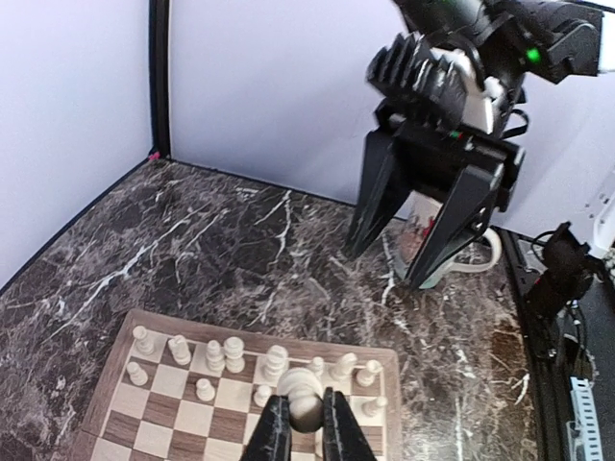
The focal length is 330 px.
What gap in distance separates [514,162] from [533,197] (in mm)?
525

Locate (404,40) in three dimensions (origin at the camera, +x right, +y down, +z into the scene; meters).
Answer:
(0.041, -0.075, 0.110)

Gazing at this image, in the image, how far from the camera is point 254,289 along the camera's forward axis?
15.95 inches

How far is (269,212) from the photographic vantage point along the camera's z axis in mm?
528

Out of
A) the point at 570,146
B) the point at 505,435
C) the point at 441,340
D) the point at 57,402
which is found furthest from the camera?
the point at 570,146

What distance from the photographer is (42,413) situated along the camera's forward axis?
0.228 m

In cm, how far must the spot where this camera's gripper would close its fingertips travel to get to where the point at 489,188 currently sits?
13.4

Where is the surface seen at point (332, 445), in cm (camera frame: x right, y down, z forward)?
(0.8, 4.9, 6.4)

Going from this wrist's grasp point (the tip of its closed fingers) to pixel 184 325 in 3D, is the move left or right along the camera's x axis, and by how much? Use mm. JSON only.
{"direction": "left", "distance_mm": 119}

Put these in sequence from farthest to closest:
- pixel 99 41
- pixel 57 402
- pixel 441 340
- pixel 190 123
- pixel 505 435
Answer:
pixel 190 123 > pixel 99 41 > pixel 441 340 > pixel 505 435 > pixel 57 402

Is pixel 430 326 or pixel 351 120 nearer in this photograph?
pixel 430 326

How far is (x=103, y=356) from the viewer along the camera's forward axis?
29.7cm

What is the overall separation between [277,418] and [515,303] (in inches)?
19.93

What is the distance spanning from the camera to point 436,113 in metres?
0.126

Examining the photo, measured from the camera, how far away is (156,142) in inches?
25.94

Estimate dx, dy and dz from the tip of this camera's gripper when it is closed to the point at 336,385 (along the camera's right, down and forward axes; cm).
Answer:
(3.3, 9.2, 19.7)

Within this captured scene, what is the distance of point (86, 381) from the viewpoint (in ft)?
0.885

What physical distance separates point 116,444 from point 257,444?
24.5cm

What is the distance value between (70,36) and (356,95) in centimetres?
47.5

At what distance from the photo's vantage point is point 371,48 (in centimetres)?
47.3

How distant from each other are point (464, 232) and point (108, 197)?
543mm

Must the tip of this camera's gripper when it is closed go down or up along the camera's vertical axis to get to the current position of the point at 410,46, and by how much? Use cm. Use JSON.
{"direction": "up", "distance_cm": 12.6}

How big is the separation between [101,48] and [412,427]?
26.89 inches

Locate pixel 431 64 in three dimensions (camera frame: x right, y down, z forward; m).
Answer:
(0.051, -0.065, 0.109)

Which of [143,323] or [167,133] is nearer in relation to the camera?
[143,323]

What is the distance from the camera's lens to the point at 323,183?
64.1 cm

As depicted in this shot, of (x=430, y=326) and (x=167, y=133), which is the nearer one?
(x=430, y=326)
